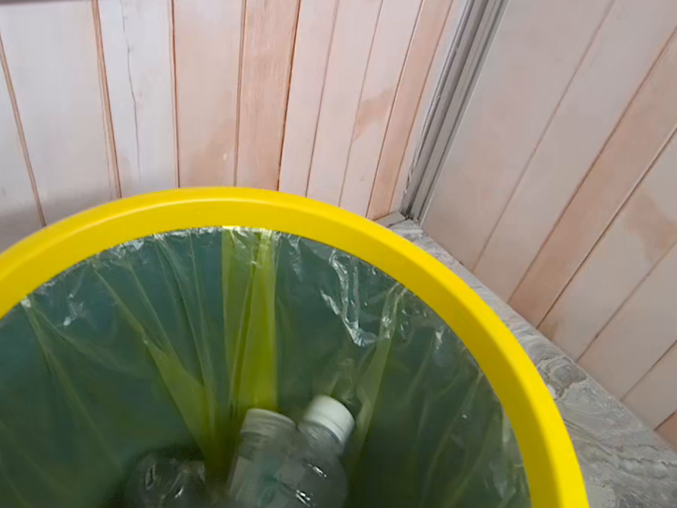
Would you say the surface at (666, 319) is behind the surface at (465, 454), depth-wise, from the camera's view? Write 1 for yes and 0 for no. 1
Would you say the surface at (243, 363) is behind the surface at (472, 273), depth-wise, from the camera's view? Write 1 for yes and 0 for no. 0
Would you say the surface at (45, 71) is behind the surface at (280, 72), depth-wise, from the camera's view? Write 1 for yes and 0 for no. 0
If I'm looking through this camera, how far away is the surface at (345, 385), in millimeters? 332
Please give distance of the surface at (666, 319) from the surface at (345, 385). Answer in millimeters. 513
